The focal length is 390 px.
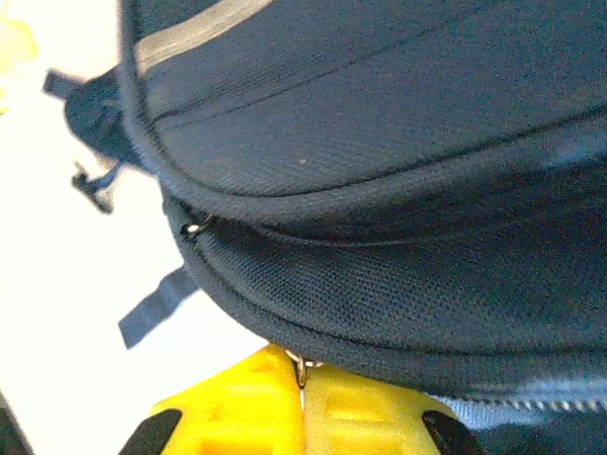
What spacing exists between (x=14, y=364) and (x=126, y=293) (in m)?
0.161

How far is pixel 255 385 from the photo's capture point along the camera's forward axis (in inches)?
2.83

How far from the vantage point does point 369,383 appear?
7.3 cm

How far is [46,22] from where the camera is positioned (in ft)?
1.245

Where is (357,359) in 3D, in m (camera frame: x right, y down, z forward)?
(0.010, 0.024, 0.071)

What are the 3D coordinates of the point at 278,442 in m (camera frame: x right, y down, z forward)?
(-0.004, 0.031, 0.056)

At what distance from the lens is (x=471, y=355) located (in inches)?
2.69

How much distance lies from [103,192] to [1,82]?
6.37 inches

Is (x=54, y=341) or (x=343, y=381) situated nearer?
(x=343, y=381)

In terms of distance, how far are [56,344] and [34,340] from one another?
0.110 ft

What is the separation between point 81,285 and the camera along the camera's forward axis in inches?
12.40

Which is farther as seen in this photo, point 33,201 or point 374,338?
point 33,201

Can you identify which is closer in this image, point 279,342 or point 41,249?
point 279,342

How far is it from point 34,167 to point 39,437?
0.241 meters

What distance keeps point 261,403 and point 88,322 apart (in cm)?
29.3

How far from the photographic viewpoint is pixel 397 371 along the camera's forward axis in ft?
0.227

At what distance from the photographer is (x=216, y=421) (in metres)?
0.061

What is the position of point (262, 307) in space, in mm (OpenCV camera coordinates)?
(-9, 17, 81)

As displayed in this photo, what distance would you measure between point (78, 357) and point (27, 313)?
0.274ft

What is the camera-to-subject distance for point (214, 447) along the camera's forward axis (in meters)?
0.059

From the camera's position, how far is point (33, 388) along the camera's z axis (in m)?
0.332
